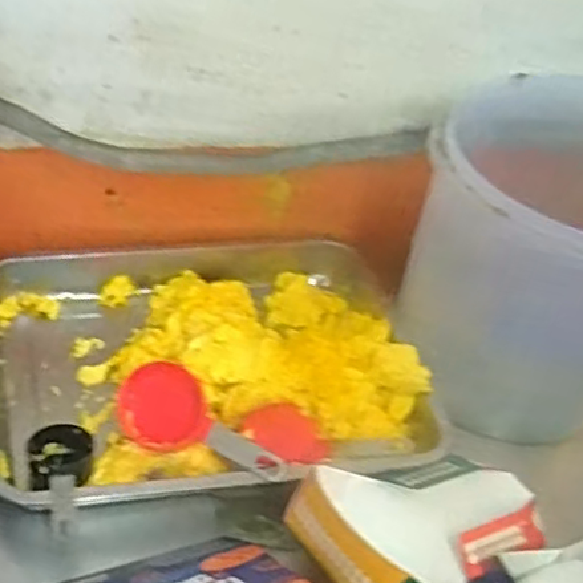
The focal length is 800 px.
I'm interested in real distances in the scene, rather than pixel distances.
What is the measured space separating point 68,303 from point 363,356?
298mm

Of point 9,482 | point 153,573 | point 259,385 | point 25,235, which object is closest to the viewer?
point 153,573

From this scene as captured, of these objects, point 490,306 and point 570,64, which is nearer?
point 490,306

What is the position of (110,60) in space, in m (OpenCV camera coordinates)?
(-0.154, -0.192, 0.696)

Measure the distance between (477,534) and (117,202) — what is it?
0.44 meters

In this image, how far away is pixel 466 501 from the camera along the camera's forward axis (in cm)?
70.2

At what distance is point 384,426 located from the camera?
70.8 centimetres

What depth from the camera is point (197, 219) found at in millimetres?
811

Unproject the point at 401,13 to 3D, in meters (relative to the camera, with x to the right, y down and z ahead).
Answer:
(0.087, -0.228, 0.738)

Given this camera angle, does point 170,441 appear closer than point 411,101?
Yes

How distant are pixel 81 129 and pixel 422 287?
34.1 cm

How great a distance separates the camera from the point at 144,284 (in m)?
0.83

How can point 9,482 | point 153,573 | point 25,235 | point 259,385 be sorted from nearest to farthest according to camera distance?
point 153,573 < point 9,482 < point 259,385 < point 25,235

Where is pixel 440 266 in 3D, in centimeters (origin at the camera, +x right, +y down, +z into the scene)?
(12.5, -1.8, 73.0)

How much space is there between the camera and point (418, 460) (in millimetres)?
675

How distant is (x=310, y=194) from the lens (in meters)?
0.82

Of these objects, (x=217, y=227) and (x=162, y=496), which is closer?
(x=162, y=496)

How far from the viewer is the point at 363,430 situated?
69.8 centimetres

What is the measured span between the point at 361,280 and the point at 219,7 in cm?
29.1

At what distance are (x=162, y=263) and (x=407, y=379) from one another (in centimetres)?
28.2

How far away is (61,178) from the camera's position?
757mm

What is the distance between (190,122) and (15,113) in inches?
6.15

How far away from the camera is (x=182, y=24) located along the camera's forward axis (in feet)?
2.25
